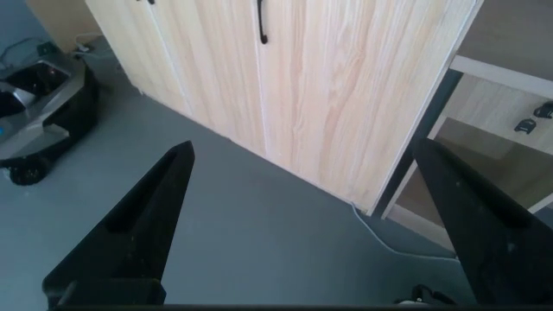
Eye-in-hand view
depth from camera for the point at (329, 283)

approx. 94.2 cm

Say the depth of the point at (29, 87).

approx. 131.7 cm

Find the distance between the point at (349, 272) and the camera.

approx. 96.3 cm

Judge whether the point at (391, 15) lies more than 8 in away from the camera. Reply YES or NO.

YES

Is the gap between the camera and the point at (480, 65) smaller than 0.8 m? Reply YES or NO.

YES

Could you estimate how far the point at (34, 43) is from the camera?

approx. 158.6 cm

